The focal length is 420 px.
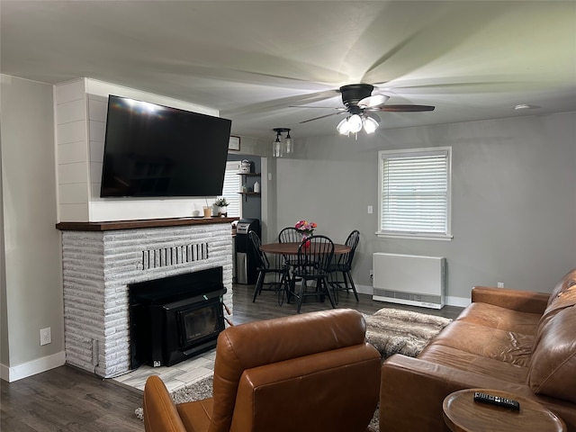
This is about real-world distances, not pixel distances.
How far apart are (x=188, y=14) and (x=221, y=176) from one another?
2.28m

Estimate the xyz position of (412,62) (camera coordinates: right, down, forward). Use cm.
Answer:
(85, -105, 285)

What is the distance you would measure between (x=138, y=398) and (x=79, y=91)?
7.76 ft

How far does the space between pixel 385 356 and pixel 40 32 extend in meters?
3.02

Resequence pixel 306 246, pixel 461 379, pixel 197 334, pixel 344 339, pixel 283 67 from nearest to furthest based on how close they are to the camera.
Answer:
1. pixel 344 339
2. pixel 461 379
3. pixel 283 67
4. pixel 197 334
5. pixel 306 246

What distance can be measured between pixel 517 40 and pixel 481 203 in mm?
3007

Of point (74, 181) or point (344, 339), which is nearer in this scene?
point (344, 339)

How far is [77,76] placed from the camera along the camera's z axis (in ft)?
10.5

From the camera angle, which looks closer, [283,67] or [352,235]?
[283,67]

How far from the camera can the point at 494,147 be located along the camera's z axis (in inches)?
199

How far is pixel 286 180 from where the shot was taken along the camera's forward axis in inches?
266

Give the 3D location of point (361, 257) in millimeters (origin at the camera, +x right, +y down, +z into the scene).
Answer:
(1063, 607, 6051)

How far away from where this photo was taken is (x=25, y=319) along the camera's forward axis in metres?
3.31

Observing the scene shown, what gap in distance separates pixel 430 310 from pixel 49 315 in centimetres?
416

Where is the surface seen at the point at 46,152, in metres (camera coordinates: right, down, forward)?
(-1.98, -0.52, 3.42)

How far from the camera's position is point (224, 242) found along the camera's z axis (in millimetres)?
4375

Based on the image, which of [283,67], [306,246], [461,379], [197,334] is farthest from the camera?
[306,246]

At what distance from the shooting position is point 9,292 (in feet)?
10.5

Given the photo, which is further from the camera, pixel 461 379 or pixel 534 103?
pixel 534 103

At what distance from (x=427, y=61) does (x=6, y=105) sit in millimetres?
3089

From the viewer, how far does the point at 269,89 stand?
3.54 meters

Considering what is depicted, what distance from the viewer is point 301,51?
103 inches

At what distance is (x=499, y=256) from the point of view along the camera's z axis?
5047 millimetres
